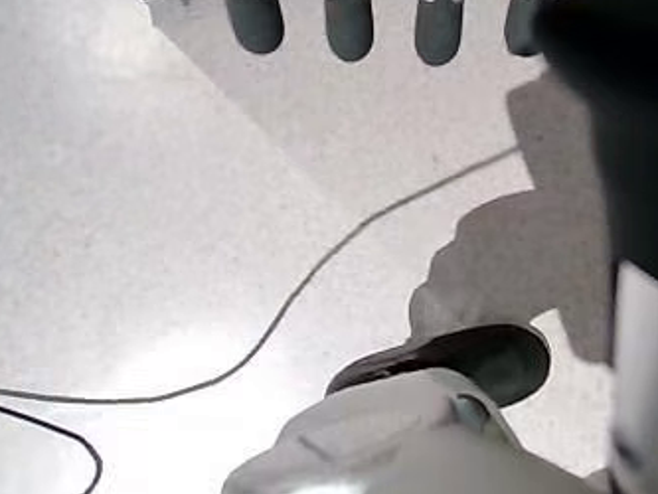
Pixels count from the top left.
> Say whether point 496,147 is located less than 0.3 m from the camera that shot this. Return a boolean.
False
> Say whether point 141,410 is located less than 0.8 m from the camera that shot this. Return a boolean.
True
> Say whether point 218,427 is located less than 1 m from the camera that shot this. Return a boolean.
True
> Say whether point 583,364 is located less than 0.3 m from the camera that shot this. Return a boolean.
False
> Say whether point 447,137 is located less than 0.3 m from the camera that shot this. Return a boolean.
False
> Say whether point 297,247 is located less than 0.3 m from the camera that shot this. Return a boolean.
False
